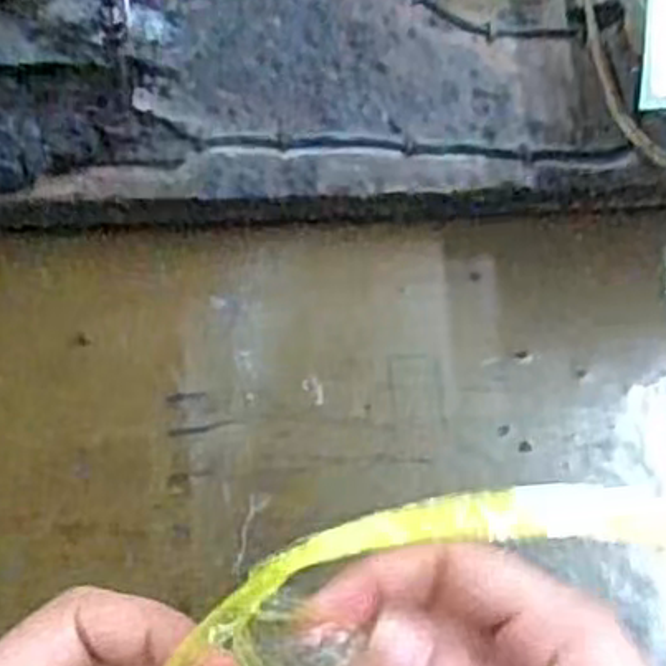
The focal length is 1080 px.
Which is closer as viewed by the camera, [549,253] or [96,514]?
[96,514]

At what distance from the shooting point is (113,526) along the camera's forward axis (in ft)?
1.288

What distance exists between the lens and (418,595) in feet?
0.841

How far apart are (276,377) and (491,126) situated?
13.7cm

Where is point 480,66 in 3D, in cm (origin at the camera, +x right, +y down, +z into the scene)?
(6.2, -11.2, 46.0)

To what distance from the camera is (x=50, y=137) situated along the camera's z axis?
1.359 ft

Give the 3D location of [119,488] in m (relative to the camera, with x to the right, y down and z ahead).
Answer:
(-0.079, 0.058, 0.400)

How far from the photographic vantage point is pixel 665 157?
0.444 metres

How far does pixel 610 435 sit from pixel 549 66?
159 millimetres

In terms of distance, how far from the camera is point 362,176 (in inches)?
16.95

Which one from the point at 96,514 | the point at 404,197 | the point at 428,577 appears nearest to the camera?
the point at 428,577

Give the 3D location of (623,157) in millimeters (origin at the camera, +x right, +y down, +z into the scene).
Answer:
(119, -72, 445)

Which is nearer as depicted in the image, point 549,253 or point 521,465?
point 521,465

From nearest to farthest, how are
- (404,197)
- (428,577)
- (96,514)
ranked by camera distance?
(428,577), (96,514), (404,197)

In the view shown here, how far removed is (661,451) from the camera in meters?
0.414

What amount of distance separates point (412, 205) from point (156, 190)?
10.2 cm

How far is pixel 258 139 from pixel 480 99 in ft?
0.310

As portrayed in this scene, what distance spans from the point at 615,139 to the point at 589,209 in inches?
1.18

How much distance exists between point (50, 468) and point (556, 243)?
226 mm

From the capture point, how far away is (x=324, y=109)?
0.447 m

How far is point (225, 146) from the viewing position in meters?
0.432

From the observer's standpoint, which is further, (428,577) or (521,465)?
(521,465)

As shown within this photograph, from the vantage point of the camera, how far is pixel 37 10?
399 millimetres
